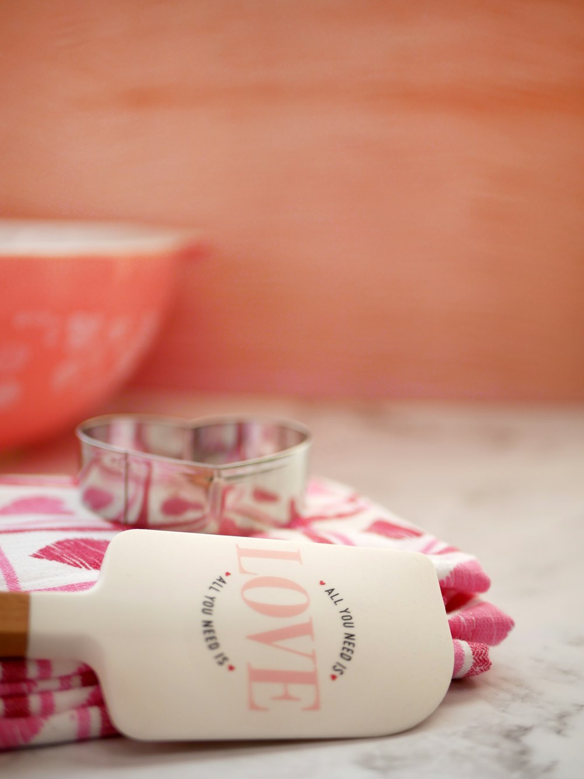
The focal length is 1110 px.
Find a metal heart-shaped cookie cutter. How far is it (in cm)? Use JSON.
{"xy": [193, 470], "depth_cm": 31.0}
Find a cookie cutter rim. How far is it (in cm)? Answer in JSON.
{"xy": [194, 425], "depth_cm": 37.0}
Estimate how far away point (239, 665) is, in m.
0.255
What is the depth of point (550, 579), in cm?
35.3
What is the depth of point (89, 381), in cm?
42.9
